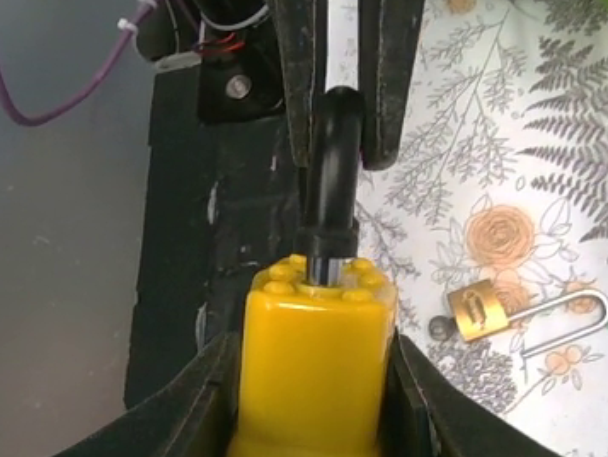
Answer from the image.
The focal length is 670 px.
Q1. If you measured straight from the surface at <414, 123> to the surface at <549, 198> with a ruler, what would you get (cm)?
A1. 10.0 cm.

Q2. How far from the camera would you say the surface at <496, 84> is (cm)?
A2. 42.7 cm.

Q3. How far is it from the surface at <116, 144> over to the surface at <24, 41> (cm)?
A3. 17.1 cm.

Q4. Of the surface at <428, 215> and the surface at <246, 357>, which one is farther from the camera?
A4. The surface at <428, 215>.

